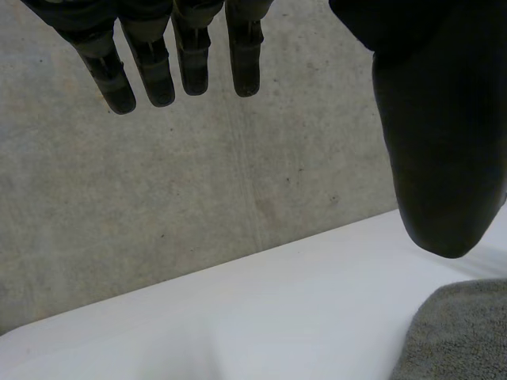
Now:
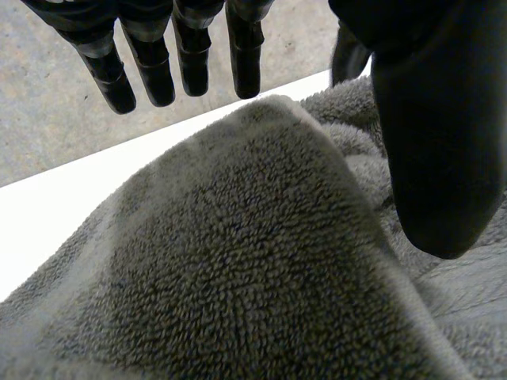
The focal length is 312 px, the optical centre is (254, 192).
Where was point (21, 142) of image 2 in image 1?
[103, 270]
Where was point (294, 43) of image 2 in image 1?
[337, 198]
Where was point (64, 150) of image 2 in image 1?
[135, 279]
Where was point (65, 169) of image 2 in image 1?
[134, 297]
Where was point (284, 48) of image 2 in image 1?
[329, 201]
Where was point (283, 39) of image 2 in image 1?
[328, 195]
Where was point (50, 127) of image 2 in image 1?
[128, 259]
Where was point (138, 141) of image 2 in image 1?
[199, 276]
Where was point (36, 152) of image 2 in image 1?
[112, 279]
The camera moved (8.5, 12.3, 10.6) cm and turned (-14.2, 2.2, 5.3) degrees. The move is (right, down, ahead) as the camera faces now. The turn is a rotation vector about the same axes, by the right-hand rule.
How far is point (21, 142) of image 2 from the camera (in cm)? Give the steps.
In image 1: (103, 270)
Lens distortion: small
With the camera's turn undone = (103, 270) rotated by (14.2, -2.2, -5.3) degrees = (98, 206)
Shift in x = 98 − 21 = 77 px
Pixels from centre = 98 − 254 = -156 px
Depth = (focal length × move right − pixels from centre × move ahead) / shift = (312 × 8.5 − (-156) × 10.6) / 77 = (2652 − (-1653.6)) / 77 = 4305.6 / 77 = 55.9 cm
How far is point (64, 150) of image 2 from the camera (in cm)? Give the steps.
In image 1: (135, 279)
Lens distortion: small
With the camera's turn undone = (135, 279) rotated by (14.2, -2.2, -5.3) degrees = (131, 211)
Shift in x = 131 − 64 = 67 px
Pixels from centre = 131 − 254 = -123 px
Depth = (focal length × move right − pixels from centre × move ahead) / shift = (312 × 8.5 − (-123) × 10.6) / 67 = (2652 − (-1303.8)) / 67 = 3955.8 / 67 = 59.0 cm
